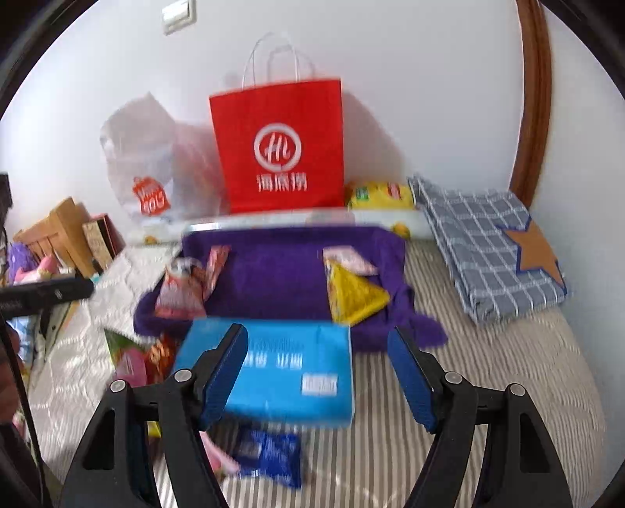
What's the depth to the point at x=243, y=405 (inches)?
Maybe 5.9 inches.
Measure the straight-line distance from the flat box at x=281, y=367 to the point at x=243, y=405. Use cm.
Roughly 4.3 centimeters.
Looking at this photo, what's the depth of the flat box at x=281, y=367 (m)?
Somewhere near 0.172 meters.
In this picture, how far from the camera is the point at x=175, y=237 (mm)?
416 millimeters.
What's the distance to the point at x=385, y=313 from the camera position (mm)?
Approximately 261 millimeters.
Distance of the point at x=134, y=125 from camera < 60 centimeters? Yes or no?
yes
